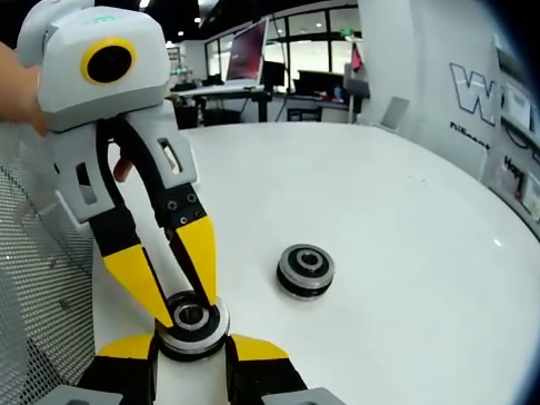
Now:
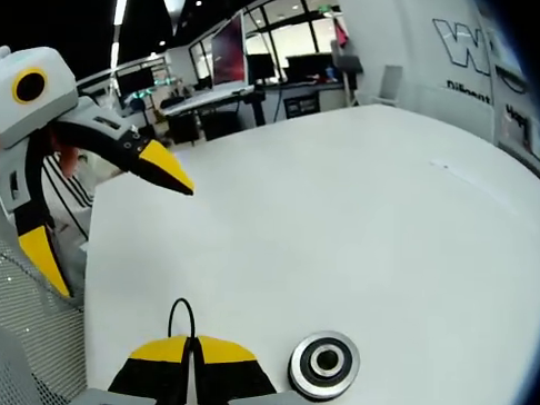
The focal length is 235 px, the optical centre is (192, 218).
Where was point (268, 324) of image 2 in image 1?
[260, 245]
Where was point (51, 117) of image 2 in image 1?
moved
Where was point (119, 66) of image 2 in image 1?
hidden
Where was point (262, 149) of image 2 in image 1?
[263, 139]
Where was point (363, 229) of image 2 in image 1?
[341, 203]
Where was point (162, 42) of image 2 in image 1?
[181, 33]
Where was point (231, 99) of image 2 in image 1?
[241, 94]
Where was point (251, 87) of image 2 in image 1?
[262, 86]
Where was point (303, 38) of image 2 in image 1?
[319, 55]
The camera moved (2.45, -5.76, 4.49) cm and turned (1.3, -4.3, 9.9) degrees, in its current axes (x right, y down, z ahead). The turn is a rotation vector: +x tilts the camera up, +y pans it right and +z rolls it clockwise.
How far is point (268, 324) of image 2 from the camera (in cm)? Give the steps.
Same point in image 1: (260, 245)
Lens distortion: too large to triangulate
Depth ≈ 14.7 cm
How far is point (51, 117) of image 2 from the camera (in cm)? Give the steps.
Same point in image 1: it moved, so can't triangulate
Depth ≈ 14.9 cm
